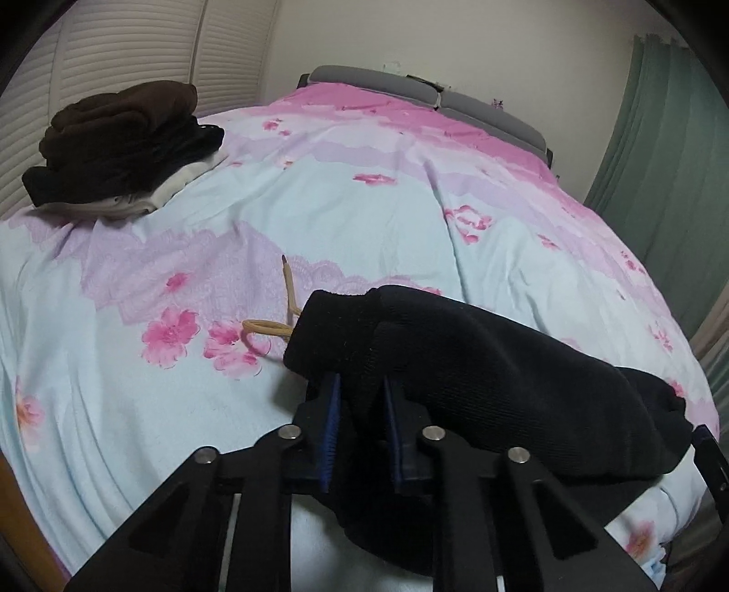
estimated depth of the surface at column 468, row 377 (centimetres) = 11.5
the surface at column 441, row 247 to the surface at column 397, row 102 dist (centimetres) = 141.4
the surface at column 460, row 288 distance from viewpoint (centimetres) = 27.7
